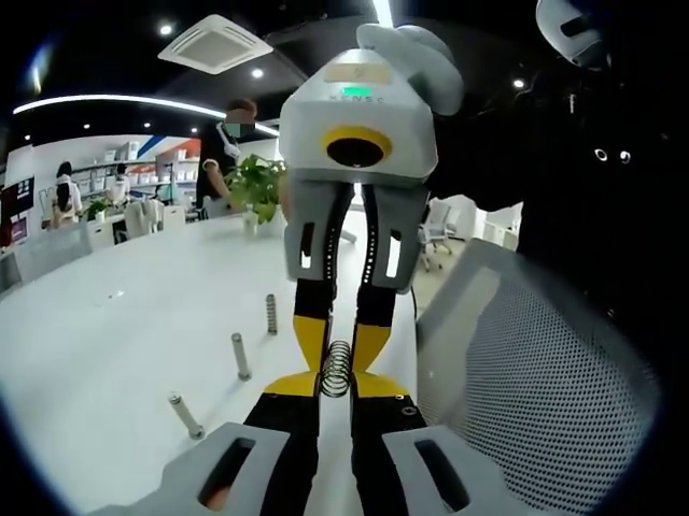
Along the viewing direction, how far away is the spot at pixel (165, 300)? 34.1 cm.
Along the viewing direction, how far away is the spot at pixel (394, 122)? 6.6 cm.
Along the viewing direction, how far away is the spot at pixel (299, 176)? 12.1 cm.
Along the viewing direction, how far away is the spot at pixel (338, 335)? 31.3 cm.
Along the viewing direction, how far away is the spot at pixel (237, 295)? 39.9 cm.
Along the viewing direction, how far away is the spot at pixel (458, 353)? 22.9 cm.
